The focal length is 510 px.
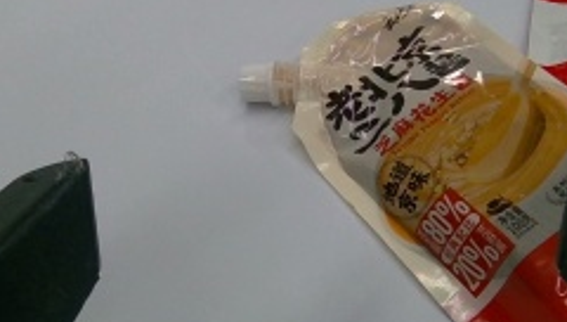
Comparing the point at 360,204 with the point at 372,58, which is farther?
the point at 372,58

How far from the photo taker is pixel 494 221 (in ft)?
0.532

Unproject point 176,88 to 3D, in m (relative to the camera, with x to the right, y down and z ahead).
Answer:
(-0.054, -0.036, 0.257)

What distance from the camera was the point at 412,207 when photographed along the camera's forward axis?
18.4cm

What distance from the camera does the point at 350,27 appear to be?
239 mm

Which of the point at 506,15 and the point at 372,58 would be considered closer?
the point at 372,58

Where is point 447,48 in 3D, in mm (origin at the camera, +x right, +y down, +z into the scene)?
(70, -48, 219)

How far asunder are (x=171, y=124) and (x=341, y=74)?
0.083 metres

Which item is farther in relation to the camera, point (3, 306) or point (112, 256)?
point (112, 256)

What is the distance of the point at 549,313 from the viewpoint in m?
0.149

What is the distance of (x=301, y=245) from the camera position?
0.192 meters

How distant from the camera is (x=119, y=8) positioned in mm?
313

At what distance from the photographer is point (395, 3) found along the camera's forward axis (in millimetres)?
283

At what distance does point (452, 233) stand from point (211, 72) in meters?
0.148

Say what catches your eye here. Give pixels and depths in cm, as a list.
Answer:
- spouted sauce pouch (438, 159): 18.6 cm

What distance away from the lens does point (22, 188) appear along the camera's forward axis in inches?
3.20

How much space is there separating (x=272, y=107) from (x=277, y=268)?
8.4cm
